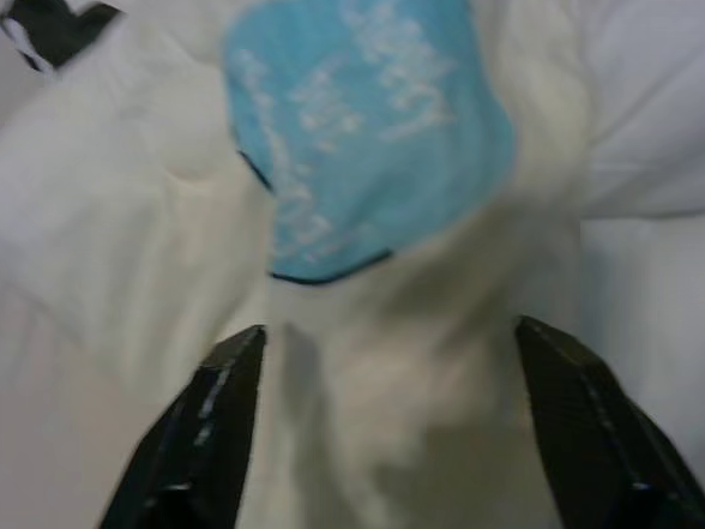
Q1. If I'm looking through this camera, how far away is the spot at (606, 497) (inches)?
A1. It's roughly 3 in from the lens.

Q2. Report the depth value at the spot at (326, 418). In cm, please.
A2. It's roughly 12 cm from the lens.

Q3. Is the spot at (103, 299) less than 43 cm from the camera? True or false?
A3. true

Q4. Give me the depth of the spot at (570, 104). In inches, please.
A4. I'd say 5 in.

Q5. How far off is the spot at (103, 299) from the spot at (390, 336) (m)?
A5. Around 0.11 m, point to point.

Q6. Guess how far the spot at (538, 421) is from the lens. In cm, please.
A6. It's roughly 10 cm from the lens.

